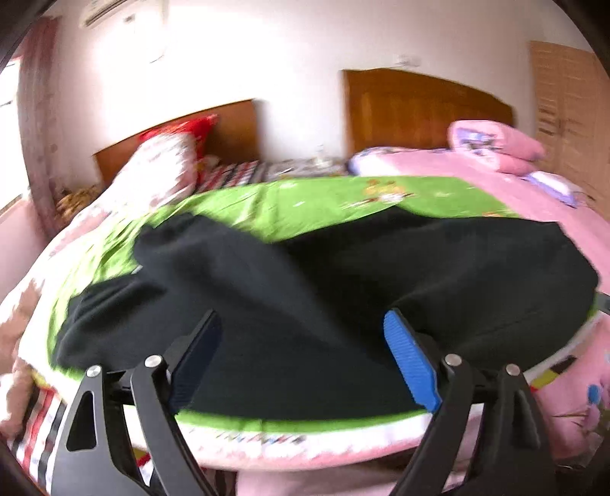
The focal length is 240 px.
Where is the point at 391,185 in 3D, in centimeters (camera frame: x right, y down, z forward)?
(21.3, -16.3, 53.8)

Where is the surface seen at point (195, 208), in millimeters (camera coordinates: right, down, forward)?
(-259, -102, 508)

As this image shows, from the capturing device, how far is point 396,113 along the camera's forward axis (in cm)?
132.4

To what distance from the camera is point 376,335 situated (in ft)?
0.664

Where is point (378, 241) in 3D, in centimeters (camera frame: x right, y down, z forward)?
(10.0, -1.4, 31.3)

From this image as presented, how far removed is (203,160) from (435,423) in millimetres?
1560

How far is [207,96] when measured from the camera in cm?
128.7

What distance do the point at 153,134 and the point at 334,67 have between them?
1.334 m

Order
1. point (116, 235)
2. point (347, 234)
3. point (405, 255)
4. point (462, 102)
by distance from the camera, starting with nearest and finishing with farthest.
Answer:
point (405, 255) < point (347, 234) < point (116, 235) < point (462, 102)

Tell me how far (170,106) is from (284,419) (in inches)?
74.83

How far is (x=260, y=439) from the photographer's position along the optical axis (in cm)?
13.1

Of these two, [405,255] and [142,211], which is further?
[142,211]

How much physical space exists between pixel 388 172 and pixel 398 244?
872 mm

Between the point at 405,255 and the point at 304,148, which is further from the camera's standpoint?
the point at 304,148

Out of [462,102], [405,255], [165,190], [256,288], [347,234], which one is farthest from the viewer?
[462,102]

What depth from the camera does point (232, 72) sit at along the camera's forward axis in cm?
121.1

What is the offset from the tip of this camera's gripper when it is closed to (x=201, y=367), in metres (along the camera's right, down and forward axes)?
(-0.043, 0.014, -0.047)

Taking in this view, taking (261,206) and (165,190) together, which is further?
(165,190)

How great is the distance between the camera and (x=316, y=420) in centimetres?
14.3

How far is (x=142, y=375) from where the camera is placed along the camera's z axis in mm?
59

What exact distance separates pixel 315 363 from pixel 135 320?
0.218 meters

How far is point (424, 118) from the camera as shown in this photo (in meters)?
1.333

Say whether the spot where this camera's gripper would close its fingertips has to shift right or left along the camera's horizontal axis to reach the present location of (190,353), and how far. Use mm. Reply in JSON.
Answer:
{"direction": "left", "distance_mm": 45}

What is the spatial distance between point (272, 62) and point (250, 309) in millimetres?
1658

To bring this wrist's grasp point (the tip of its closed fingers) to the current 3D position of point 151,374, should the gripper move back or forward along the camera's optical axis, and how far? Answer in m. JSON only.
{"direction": "back", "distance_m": 0.070}

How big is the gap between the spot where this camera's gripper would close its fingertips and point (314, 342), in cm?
8.8

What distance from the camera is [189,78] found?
1.177m
